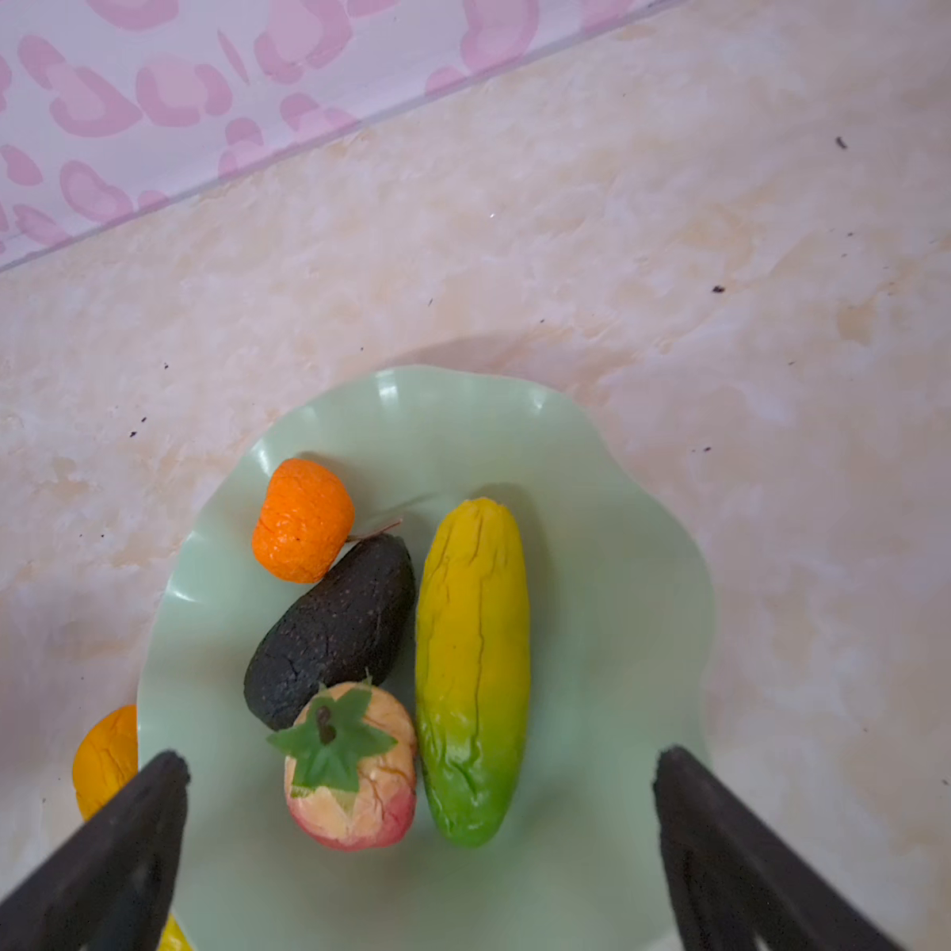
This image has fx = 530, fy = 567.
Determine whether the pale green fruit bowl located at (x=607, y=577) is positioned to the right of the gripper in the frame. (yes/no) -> yes
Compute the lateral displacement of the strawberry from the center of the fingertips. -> 0.018m to the left
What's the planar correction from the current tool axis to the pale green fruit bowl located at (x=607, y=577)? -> 0.076m to the right / 0.037m down
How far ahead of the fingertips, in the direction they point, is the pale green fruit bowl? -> around 0.104m
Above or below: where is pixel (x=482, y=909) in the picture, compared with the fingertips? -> below
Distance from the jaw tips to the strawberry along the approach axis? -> around 0.056m
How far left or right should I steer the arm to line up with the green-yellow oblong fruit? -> 0.023m to the right
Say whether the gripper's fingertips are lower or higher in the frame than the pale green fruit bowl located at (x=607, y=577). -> lower
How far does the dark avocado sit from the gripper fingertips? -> around 0.129m
